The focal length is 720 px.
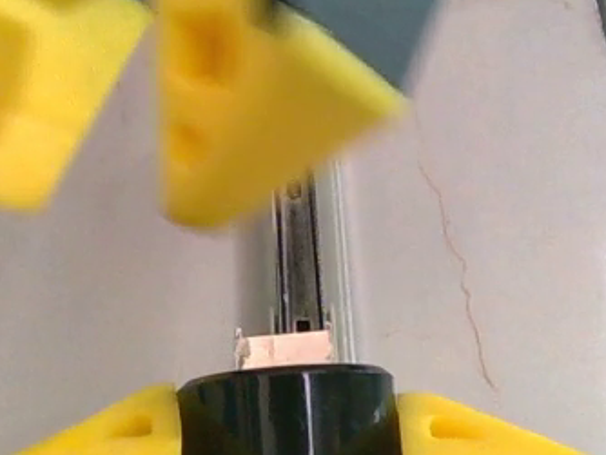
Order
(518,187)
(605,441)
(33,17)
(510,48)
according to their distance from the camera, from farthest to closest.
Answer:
(510,48) > (518,187) > (605,441) > (33,17)

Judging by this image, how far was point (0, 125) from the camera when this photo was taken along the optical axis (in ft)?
0.44

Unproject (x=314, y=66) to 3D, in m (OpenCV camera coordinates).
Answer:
(0.002, -0.022, 0.096)

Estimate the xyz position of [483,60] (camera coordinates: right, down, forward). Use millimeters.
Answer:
(82, -76, 319)

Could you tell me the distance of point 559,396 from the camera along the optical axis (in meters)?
0.24

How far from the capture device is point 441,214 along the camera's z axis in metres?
0.28

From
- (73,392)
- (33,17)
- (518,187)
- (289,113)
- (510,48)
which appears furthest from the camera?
(510,48)

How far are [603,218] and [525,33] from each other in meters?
0.10

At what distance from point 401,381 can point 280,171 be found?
154 millimetres

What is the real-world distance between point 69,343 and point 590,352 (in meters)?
0.18

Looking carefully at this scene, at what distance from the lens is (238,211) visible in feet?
0.38

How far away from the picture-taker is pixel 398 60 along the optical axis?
0.371 ft

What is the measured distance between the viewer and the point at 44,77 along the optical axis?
143mm

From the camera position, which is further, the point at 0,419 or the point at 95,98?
the point at 0,419

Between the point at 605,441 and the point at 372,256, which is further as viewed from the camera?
the point at 372,256

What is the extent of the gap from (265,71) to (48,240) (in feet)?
0.72

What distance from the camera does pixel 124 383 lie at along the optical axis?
0.838ft

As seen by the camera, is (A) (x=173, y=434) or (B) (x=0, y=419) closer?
(A) (x=173, y=434)

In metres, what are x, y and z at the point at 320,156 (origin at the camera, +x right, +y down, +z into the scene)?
(0.003, -0.011, 0.113)

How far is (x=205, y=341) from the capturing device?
0.855 feet

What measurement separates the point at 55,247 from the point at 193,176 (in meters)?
0.20

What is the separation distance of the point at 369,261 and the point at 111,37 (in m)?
0.14

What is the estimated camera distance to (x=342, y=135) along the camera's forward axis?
0.11 metres
